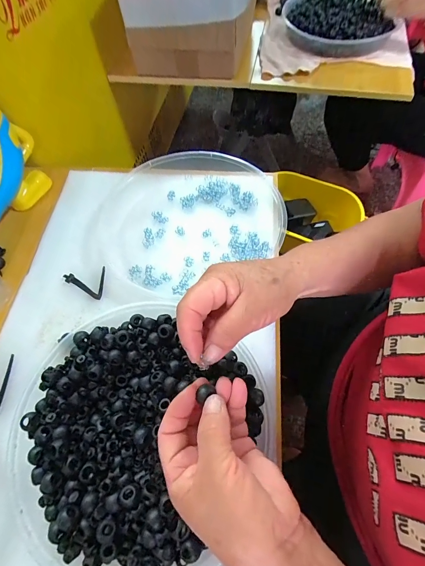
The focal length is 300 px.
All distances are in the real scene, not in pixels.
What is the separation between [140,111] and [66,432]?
4.885 feet

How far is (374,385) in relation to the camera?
26.2 centimetres

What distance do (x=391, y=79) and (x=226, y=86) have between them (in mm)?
441

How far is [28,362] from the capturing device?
0.34 m

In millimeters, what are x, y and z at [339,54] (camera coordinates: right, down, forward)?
(335, -606, 781)

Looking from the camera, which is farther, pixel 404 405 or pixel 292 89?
pixel 292 89

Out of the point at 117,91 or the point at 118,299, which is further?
the point at 117,91

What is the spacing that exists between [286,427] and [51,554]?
0.64m

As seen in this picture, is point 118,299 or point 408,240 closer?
point 408,240

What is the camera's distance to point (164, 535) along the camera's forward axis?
0.727 feet

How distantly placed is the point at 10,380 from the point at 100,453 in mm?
149

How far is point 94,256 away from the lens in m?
0.40

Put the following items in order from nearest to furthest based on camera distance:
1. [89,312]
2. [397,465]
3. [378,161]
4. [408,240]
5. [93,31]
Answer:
[397,465] < [408,240] < [89,312] < [93,31] < [378,161]

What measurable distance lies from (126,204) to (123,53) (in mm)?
474

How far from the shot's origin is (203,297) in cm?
21.4

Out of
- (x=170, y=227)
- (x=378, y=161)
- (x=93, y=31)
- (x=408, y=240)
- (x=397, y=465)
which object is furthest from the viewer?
(x=378, y=161)

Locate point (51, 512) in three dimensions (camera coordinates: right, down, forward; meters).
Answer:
(-0.136, 0.194, 0.249)

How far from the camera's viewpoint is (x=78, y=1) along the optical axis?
0.58 meters

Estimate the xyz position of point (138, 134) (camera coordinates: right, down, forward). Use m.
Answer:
(-0.393, -0.787, 1.563)

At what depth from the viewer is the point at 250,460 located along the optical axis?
209 millimetres

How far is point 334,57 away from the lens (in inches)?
30.59

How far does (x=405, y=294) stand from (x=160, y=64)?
2.320 ft

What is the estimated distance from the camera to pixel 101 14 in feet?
1.98
